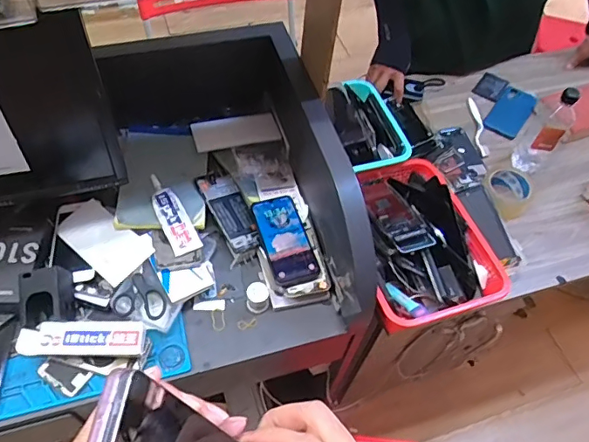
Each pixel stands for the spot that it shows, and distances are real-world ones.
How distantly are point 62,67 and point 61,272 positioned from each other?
36.0 centimetres

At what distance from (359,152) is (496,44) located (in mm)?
514

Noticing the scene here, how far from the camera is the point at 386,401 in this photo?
1387 mm

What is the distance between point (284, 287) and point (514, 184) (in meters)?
0.54

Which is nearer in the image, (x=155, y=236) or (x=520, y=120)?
(x=155, y=236)

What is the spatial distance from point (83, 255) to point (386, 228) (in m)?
0.49

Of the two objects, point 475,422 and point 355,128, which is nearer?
point 355,128

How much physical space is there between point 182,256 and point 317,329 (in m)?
0.24

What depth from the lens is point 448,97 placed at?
3.896 feet

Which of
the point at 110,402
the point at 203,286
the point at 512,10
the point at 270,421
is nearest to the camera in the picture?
the point at 110,402

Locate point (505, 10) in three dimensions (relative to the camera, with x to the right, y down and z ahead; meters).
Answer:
(0.455, -0.453, 1.073)

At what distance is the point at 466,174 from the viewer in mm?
1045

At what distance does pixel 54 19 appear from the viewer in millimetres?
795

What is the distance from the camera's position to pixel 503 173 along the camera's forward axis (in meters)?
1.00

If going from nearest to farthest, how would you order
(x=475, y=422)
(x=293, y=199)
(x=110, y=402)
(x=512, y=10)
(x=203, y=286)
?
1. (x=110, y=402)
2. (x=203, y=286)
3. (x=293, y=199)
4. (x=512, y=10)
5. (x=475, y=422)

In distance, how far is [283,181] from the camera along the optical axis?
875 millimetres

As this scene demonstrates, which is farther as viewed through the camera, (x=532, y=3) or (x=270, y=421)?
(x=532, y=3)

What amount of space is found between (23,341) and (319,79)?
0.58 m

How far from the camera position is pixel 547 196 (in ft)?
3.35

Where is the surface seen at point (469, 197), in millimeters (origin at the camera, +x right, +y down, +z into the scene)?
(314, -41, 889)

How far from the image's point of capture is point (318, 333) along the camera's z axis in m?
0.78

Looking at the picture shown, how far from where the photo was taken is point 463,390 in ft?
4.80

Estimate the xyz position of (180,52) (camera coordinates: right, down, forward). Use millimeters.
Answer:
(-213, -312, 907)
